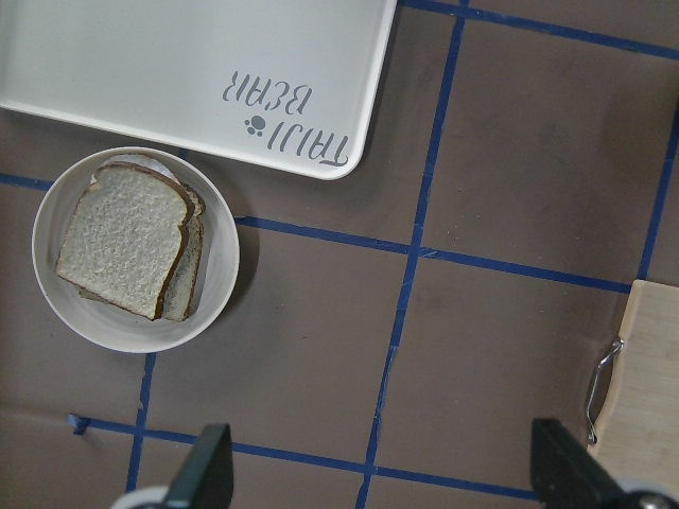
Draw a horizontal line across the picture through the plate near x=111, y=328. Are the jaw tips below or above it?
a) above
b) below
b
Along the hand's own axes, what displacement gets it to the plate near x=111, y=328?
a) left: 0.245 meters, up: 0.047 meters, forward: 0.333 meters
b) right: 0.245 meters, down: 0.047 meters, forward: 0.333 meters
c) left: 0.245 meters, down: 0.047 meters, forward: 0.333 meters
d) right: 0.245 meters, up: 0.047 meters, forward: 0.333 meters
c
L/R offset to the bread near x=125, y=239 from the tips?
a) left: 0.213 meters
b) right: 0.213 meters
a
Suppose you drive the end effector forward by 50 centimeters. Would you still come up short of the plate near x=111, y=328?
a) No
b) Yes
a
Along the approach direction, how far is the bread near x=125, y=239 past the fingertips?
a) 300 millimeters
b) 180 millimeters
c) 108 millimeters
a
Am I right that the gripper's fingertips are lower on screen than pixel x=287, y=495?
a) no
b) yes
a
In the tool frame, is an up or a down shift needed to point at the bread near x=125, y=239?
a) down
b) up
b
